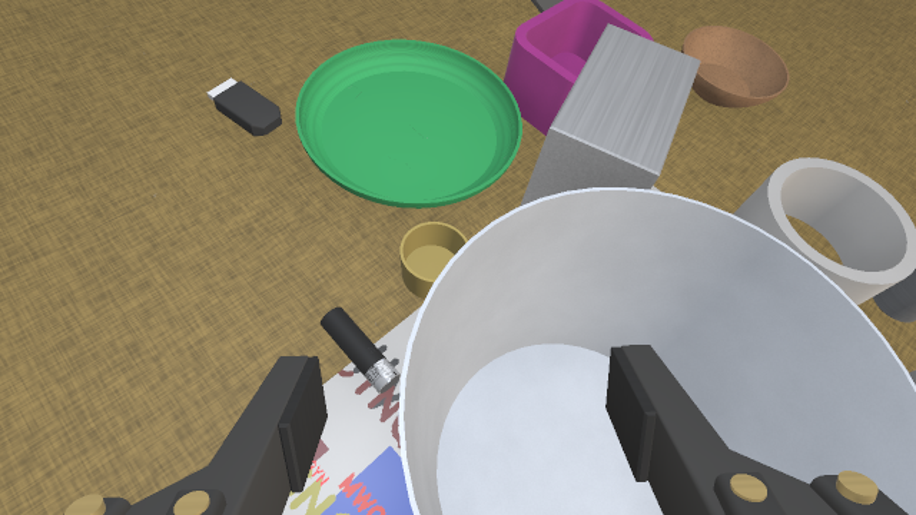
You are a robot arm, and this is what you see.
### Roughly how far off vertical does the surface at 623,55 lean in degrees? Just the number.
90

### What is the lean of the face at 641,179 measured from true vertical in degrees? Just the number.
0

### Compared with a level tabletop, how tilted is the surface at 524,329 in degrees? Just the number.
77

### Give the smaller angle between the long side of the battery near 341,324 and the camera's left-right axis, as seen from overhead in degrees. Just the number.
47

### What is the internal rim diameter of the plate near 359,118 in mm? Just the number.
146

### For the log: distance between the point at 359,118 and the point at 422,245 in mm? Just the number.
114

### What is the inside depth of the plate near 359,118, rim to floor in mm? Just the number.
16

